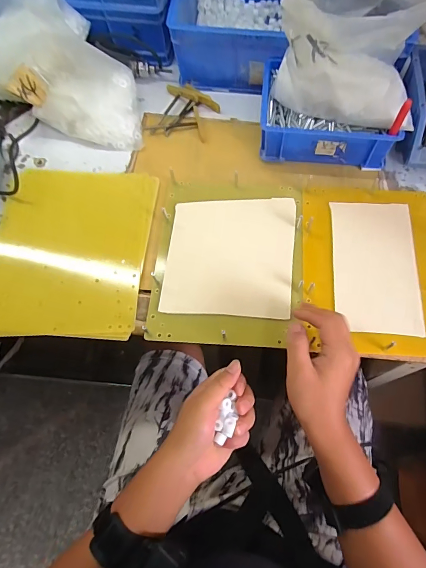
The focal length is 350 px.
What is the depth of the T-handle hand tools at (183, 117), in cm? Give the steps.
Edge pixels: (191, 86), (165, 135)
True span ≈ 8.8 cm
Apparent span = √((191 - 165)² + (135 - 86)²) = 55 px
Depth = focal length · true span / apparent span = 350 · 8.8 / 55 = 56.0 cm
